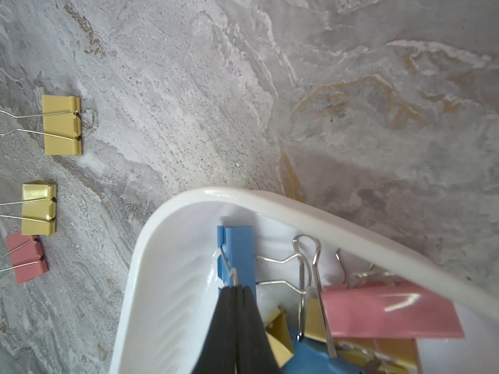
depth at the pink binder clip near (375, 310) ... 10.1 cm.
the yellow clip near (39, 210) measured width ... 3.2 cm.
physical length of the yellow clip near (39, 210) ... 5.1 cm.
